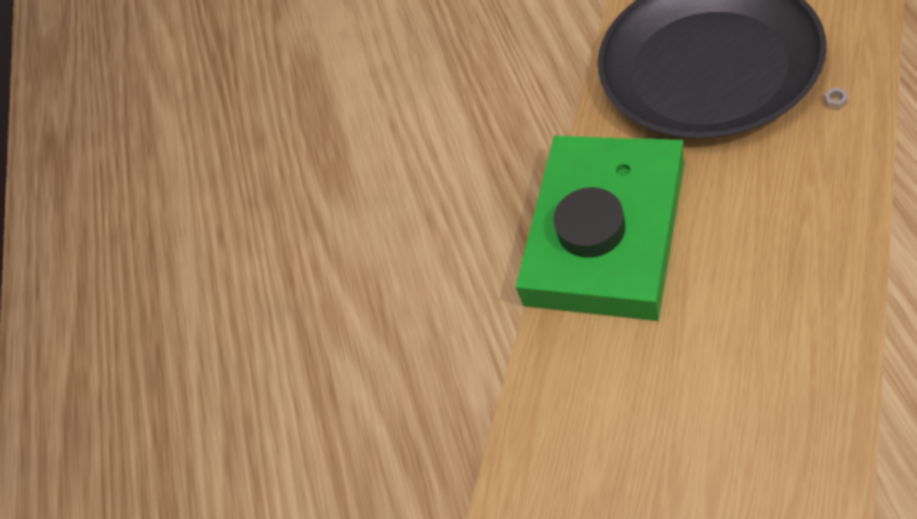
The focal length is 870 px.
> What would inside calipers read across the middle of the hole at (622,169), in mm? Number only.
10
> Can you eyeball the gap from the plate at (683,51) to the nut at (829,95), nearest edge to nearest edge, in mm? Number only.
12
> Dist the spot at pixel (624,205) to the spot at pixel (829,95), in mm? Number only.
163
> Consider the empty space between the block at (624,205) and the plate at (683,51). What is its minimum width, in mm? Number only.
8
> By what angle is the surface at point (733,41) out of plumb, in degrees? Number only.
90
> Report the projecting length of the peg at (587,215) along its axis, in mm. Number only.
15
